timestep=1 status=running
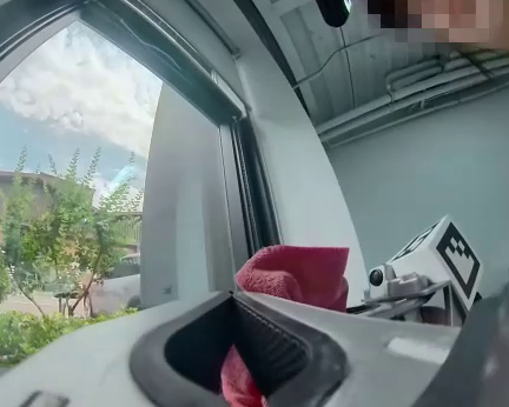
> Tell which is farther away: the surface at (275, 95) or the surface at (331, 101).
the surface at (331, 101)
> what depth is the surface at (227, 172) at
64.3 cm
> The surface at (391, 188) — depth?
171.9 cm
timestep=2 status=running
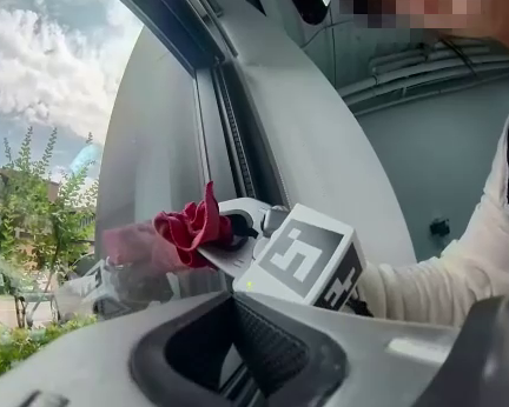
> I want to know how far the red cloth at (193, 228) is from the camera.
19.6 cm
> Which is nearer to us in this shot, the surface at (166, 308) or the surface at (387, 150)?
the surface at (166, 308)
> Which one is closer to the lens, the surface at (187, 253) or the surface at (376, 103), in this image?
the surface at (187, 253)
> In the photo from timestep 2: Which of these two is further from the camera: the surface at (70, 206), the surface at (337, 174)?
the surface at (70, 206)
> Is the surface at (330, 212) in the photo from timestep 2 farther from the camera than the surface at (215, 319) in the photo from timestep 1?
yes
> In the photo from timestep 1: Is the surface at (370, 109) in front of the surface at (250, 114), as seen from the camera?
no
